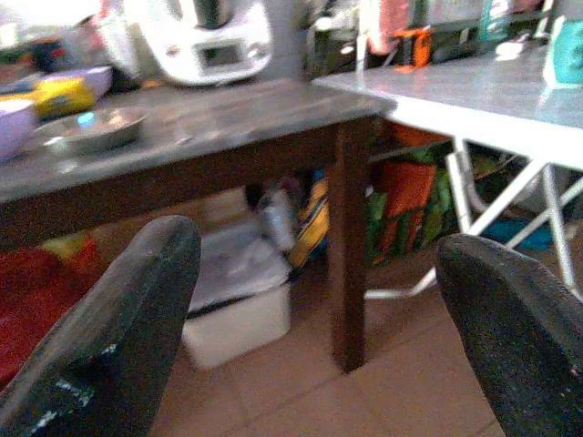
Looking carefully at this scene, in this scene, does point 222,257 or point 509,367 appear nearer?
point 509,367

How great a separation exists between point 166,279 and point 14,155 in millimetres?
578

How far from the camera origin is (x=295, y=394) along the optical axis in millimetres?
964

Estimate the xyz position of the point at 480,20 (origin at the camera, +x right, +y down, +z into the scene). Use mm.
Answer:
(540, -571, 1051)

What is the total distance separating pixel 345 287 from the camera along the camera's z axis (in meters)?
0.835

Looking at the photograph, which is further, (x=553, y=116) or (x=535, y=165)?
(x=535, y=165)

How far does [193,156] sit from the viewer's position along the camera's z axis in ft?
1.690

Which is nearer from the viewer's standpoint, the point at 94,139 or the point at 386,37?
the point at 94,139

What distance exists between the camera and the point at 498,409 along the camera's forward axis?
0.247ft

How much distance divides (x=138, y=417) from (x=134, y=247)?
33 millimetres

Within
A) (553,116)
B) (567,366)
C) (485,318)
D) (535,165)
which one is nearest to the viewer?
(567,366)

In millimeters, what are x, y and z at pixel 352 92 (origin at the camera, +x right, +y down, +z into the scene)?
(119, -256, 748)

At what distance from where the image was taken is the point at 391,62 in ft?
3.169

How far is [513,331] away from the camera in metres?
0.071

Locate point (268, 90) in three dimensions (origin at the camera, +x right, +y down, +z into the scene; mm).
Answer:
(-55, -276, 795)

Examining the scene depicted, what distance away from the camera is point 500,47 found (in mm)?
1001

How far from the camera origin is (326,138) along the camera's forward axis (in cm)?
62.9

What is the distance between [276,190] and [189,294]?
1.088m

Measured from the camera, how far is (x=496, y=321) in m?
0.076

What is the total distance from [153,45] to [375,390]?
1.004m

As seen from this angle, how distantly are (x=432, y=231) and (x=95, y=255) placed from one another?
1109mm

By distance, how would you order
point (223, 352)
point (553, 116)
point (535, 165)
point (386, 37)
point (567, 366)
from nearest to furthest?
point (567, 366)
point (553, 116)
point (535, 165)
point (386, 37)
point (223, 352)

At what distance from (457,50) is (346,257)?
625 millimetres
